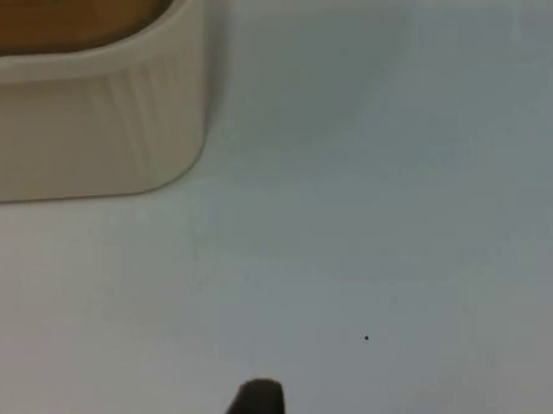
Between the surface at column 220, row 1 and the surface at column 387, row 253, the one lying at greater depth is the surface at column 220, row 1.
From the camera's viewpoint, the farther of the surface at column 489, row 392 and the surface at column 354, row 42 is the surface at column 354, row 42.
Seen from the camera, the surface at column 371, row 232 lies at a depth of 19.7 inches.
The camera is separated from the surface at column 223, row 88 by 24.1 inches.
